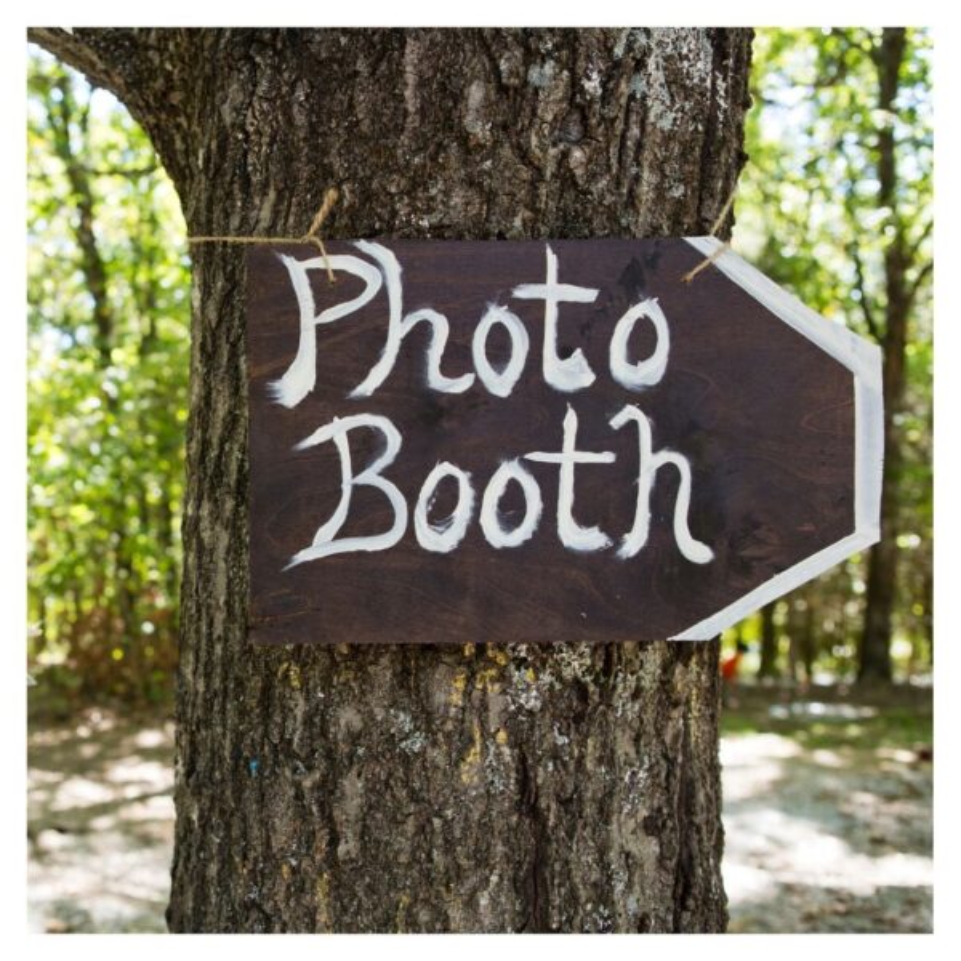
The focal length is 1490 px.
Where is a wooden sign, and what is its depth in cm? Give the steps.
Position in the image: (545, 444)
Edge pixels: (252, 444), (881, 434)
Span in pixels = √((881 - 252)² + (444 - 434)²) = 629 px
Actual span ≈ 46.0 cm
Depth = focal length × actual span / span in pixels = 1490 × 46.0 / 629 = 109.0 cm
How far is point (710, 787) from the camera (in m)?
1.153
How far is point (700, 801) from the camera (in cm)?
114.3
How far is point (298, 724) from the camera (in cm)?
109.7
